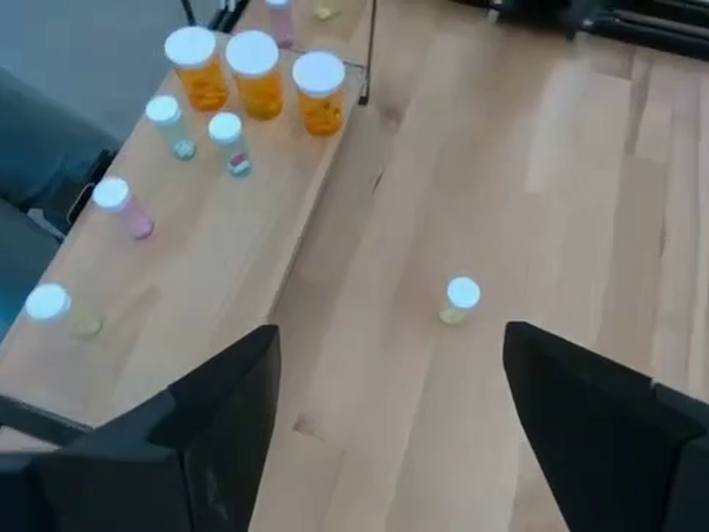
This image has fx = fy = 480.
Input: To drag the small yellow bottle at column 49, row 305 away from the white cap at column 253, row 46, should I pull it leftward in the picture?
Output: yes
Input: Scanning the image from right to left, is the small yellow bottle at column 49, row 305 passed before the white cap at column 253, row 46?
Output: no
